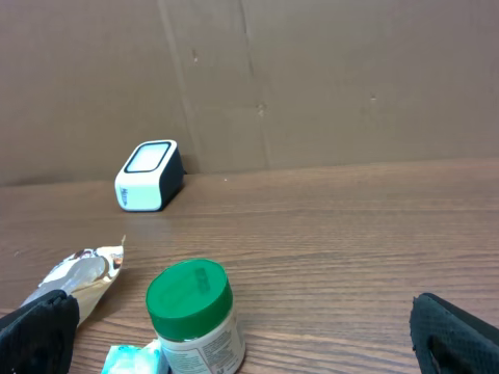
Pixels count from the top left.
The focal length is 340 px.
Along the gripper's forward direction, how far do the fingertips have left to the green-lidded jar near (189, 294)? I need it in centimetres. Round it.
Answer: 13 cm or so.
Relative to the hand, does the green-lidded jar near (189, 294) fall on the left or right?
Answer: Left, no doubt.
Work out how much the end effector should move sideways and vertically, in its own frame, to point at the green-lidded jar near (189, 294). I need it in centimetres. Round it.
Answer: Move the gripper 5 cm to the left and 11 cm down.
